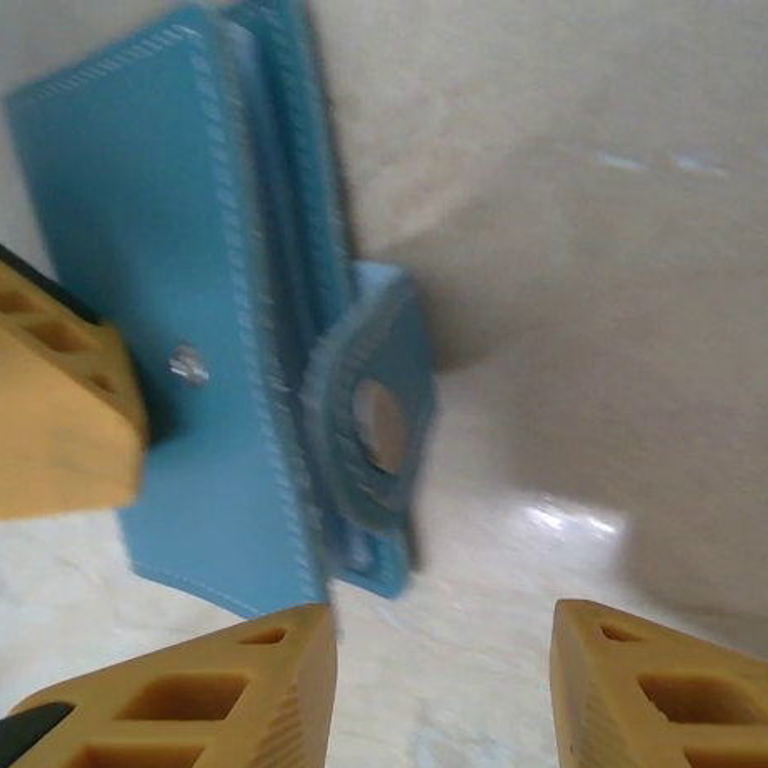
Q: How far apart sideways are the gripper tips and the card holder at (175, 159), and in what direction?
A: Left: 1.7 in
Q: How far forward along the tool axis does the card holder sit relative to the gripper's fingertips?
A: Approx. 1.6 in
Q: In this wrist-cam shot, should you move up or down to point straight at the card holder?
A: Up
